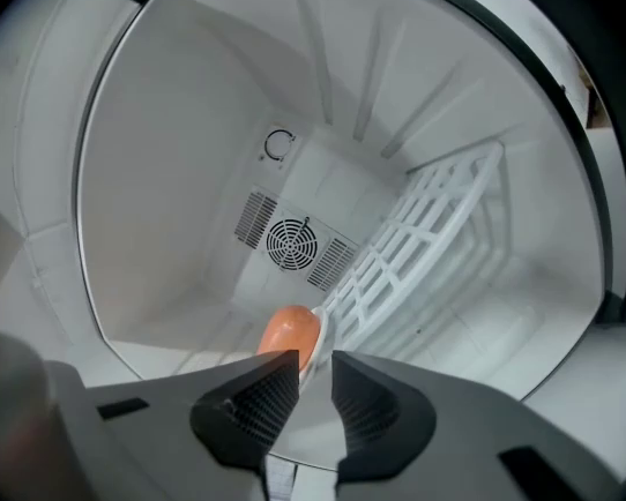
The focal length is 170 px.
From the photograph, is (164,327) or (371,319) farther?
(164,327)

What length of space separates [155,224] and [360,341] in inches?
9.12

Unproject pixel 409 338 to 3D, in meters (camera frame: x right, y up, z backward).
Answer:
(0.163, -0.146, -0.250)

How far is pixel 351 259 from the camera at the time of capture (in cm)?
26.8

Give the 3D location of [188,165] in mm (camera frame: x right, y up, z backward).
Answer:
(-135, 96, -160)

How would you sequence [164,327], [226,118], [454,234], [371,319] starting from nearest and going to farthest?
1. [454,234]
2. [371,319]
3. [226,118]
4. [164,327]

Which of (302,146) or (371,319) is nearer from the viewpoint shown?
(371,319)

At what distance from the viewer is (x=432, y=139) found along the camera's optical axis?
0.11 m

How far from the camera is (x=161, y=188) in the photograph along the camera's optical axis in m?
0.14

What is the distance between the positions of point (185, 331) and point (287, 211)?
24.1cm

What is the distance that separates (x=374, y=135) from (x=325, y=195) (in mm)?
104

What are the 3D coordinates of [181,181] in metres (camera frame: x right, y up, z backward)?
(-0.146, 0.080, -0.165)

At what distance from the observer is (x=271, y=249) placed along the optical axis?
27.3 cm

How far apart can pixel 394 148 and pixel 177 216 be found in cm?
26.1

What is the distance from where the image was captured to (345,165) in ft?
0.76

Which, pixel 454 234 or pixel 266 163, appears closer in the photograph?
pixel 454 234

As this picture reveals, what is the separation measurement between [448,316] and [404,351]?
0.300 feet

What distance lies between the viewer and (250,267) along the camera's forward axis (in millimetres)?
295

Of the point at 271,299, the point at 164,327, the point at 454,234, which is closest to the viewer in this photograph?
the point at 454,234

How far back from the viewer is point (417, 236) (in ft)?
0.35

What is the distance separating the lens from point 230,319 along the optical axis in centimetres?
28.5

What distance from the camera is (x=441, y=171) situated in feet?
0.39

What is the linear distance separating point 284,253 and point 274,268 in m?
0.04
